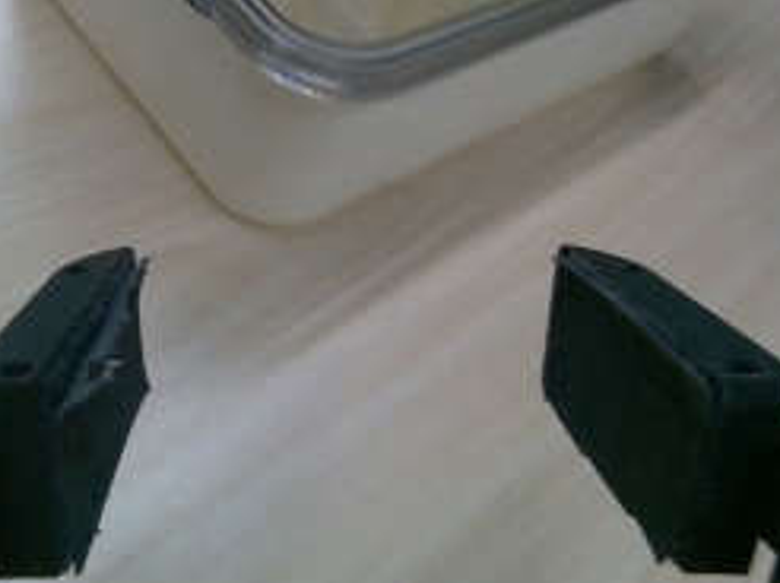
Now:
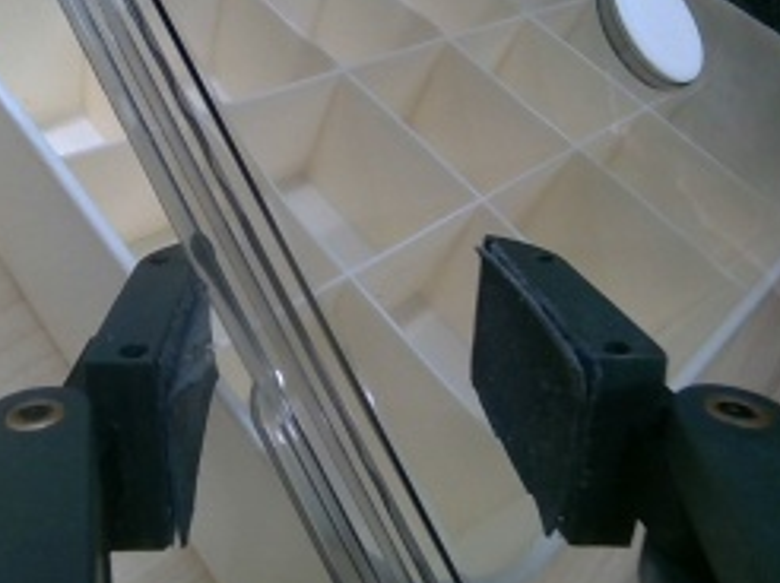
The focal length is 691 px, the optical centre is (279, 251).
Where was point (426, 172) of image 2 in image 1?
out of view
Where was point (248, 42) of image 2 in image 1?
out of view
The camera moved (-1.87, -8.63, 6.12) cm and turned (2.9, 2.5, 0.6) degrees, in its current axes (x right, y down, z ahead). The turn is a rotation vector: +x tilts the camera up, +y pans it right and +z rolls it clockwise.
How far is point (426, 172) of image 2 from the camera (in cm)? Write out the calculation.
In image 1: out of view, so can't triangulate
Depth by eye ~ 21.4 cm
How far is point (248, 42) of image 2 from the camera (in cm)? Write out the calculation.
In image 1: out of view, so can't triangulate
Depth by eye ~ 25.2 cm
